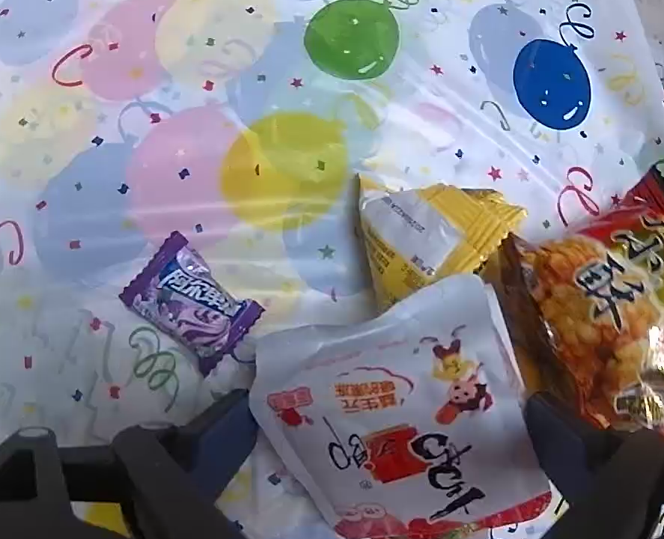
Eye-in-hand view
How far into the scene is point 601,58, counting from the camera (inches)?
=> 9.5 inches
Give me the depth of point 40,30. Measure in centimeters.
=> 18.6 centimeters
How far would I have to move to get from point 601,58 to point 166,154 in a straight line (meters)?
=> 0.209 meters
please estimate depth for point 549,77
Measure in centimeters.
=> 23.7 centimeters
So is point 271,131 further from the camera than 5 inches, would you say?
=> yes
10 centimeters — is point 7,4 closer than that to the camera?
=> no
